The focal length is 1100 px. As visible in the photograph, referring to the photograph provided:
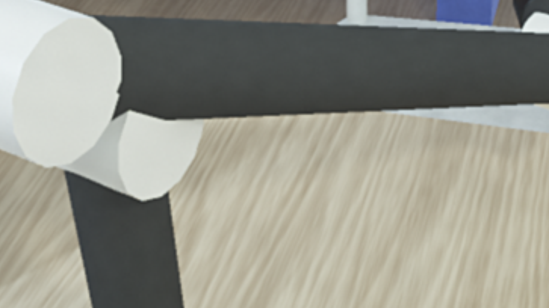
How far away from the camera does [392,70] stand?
57.4 cm

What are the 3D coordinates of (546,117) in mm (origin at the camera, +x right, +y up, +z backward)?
(343, 47, -1365)

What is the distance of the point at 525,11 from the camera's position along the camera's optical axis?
778 millimetres

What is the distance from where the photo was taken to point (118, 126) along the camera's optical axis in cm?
47.7

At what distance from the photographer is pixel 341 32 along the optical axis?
560 mm

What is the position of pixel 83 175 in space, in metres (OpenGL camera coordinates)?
(-0.085, -0.010, -0.508)

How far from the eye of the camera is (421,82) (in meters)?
0.59

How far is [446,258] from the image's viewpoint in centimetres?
72.0

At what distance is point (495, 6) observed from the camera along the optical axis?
8.194ft

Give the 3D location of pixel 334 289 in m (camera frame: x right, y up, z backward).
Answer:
(0.039, -0.087, -0.702)

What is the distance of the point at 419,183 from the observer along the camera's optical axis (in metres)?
0.79

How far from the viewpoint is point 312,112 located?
55.7cm
